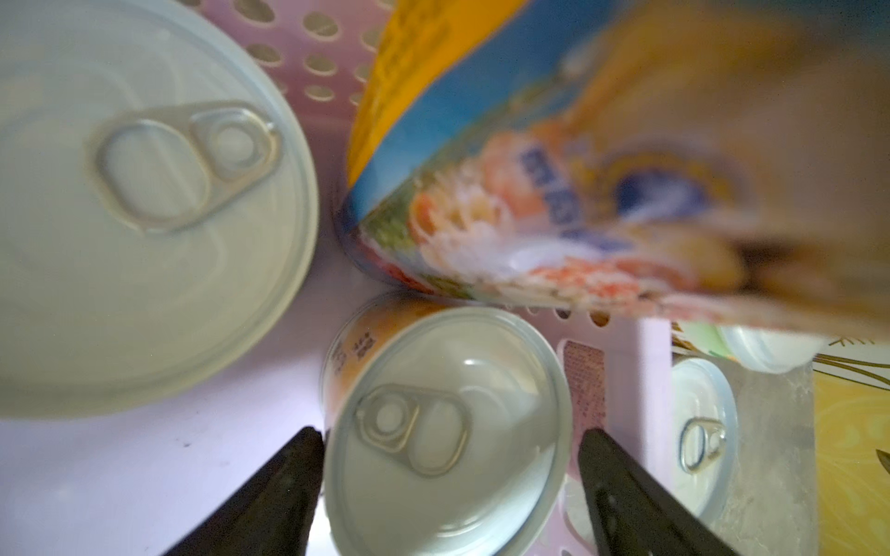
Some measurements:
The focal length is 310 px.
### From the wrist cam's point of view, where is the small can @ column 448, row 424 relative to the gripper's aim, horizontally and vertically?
0.0 cm right / 1.3 cm up

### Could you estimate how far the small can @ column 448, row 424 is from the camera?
8.6 cm

